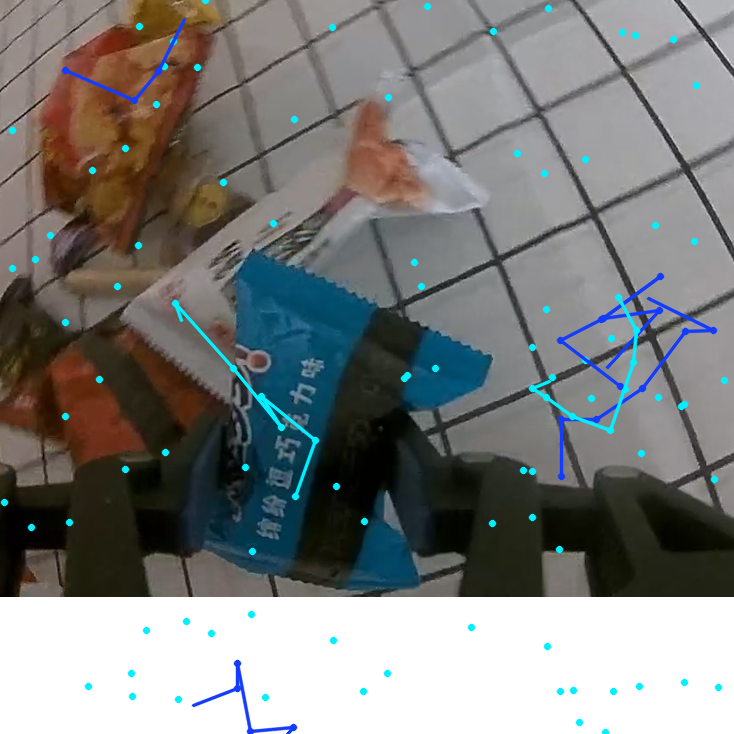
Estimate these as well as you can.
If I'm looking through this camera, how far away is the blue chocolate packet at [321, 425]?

About 12.0 centimetres

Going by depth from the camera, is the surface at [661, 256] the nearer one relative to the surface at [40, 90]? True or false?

True

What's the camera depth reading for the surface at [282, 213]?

About 21.2 centimetres

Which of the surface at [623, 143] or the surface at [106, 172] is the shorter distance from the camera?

The surface at [623, 143]

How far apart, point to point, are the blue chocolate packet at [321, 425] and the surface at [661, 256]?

About 13.8 centimetres

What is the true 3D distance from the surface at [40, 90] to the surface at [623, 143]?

About 35.0 centimetres

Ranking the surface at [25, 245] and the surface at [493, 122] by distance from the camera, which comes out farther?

The surface at [25, 245]

